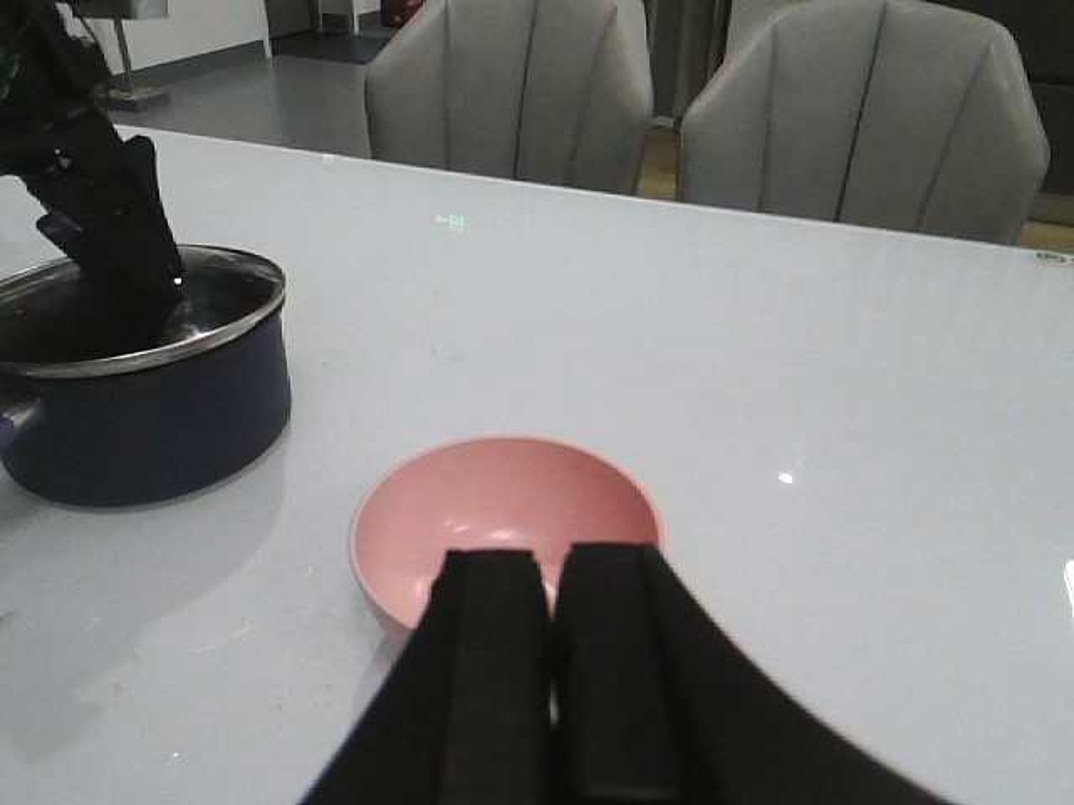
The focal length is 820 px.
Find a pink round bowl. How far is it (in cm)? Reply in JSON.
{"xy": [527, 493], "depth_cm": 41.6}
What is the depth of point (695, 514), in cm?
45.7
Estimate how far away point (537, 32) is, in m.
1.36
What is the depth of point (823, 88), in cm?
121.0
